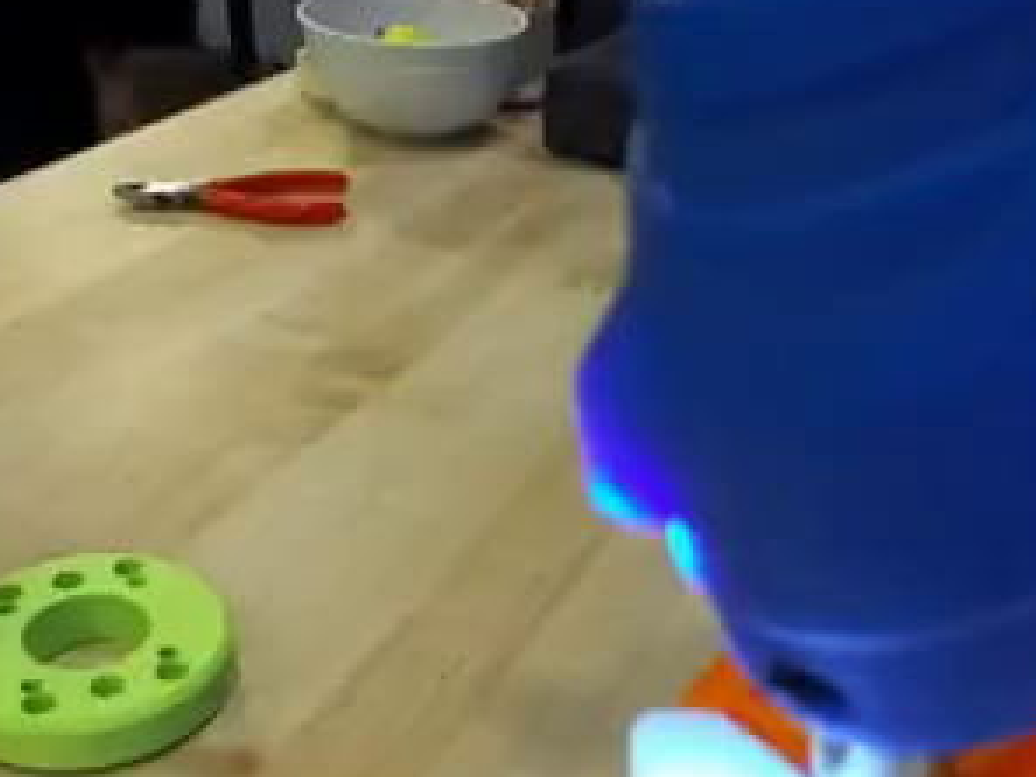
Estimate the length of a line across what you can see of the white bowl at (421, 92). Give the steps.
Physical span ≈ 13.5 cm
Edges: (309, 61), (519, 61)
Span in the image = 519 - 309 = 210 px
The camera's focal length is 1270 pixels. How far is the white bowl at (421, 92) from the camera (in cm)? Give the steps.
Distance from the camera = focal length * physical span / span in the image = 1270 * 13.5 / 210 = 81.6 cm
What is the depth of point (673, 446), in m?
0.091
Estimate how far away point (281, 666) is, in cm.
42.2
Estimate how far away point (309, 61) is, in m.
0.831
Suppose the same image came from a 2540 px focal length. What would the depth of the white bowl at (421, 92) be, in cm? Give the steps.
Distance from the camera = focal length * physical span / span in the image = 2540 * 13.5 / 210 = 163.3 cm
